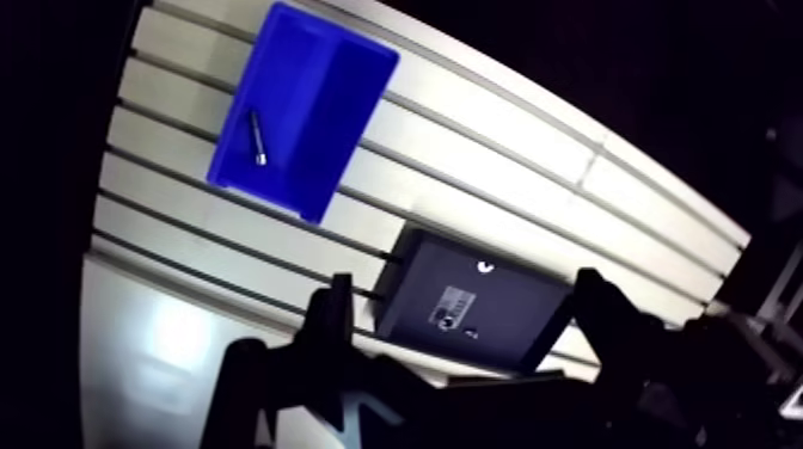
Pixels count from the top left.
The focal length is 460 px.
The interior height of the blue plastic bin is 2.8 inches.
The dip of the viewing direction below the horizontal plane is 66 degrees.
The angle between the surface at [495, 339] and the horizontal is 0 degrees.
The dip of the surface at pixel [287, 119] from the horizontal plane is 2 degrees.
